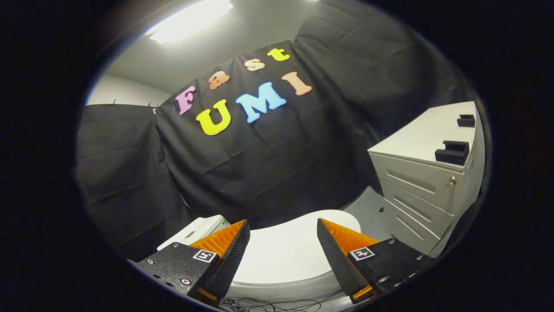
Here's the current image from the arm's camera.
Operator: Is pixel column 262, row 219 in excess of 20in from the lens?
Robot: Yes
Operator: How far from pixel column 170, row 222 is pixel column 262, row 219? Measure in inches. Just the number.
Robot: 31.8
Operator: What's the depth to pixel column 372, row 120? Measure in inches. Just the number.
Robot: 33.8
